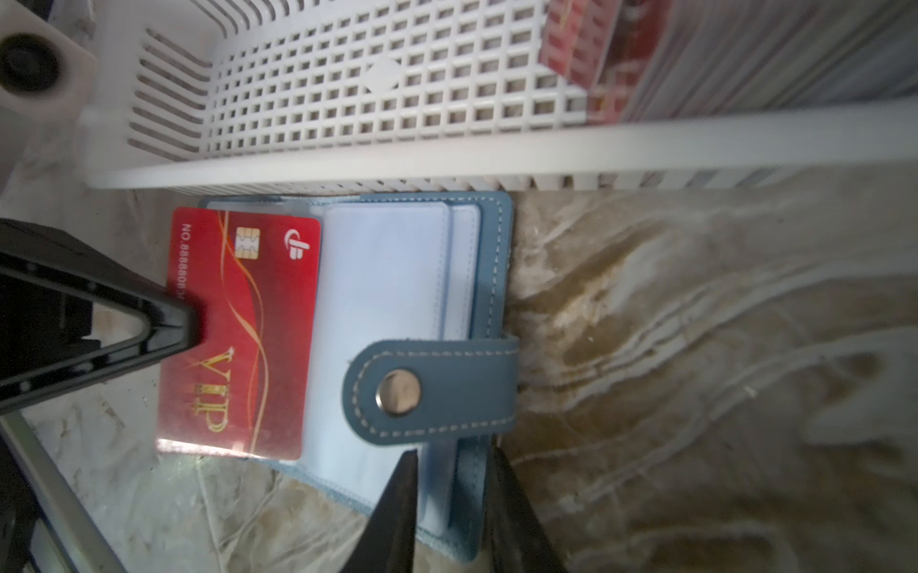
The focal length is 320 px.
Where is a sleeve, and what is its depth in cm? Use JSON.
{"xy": [387, 298], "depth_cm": 10.8}
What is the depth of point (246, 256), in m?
0.12
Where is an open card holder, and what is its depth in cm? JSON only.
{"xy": [489, 278], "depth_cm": 9.6}
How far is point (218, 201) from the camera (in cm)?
14.3
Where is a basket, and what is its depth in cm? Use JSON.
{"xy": [348, 99], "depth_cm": 13.0}
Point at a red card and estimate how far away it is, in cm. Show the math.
Position in the image: (238, 333)
Edge pixels: (227, 455), (247, 214)
Apparent size = √((247 - 227)² + (455 - 214)²) = 242 px
Actual size ≈ 8.6 cm
Distance = focal length × actual size / apparent size = 320 × 8.6 / 242 = 11.4 cm
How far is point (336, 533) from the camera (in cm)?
11.8
